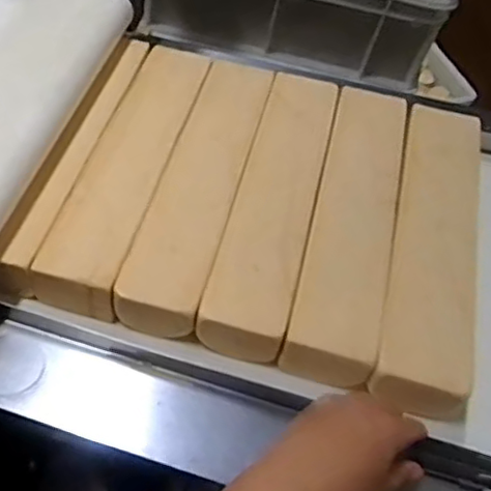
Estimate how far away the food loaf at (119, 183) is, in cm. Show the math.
Endpoints: (166, 47), (66, 310)
True span ~ 29.7 cm
Span in the image = sqrt((166 - 66)**2 + (310 - 47)**2) = 281 px
Focal length ~ 640 px
Depth = focal length * true span / span in the image = 640 * 29.7 / 281 = 67.6 cm
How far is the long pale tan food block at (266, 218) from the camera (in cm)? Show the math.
Endpoints: (306, 78), (232, 357)
True span ~ 29.4 cm
Span in the image = sqrt((306 - 232)**2 + (357 - 78)**2) = 289 px
Depth = focal length * true span / span in the image = 640 * 29.4 / 289 = 65.1 cm
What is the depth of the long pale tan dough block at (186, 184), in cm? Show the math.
Endpoints: (233, 63), (144, 333)
True span ~ 29.6 cm
Span in the image = sqrt((233 - 144)**2 + (333 - 63)**2) = 284 px
Depth = focal length * true span / span in the image = 640 * 29.6 / 284 = 66.7 cm
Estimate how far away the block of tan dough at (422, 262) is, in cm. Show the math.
Endpoints: (461, 114), (414, 415)
True span ~ 30.0 cm
Span in the image = sqrt((461 - 414)**2 + (415 - 114)**2) = 305 px
Depth = focal length * true span / span in the image = 640 * 30.0 / 305 = 63.0 cm
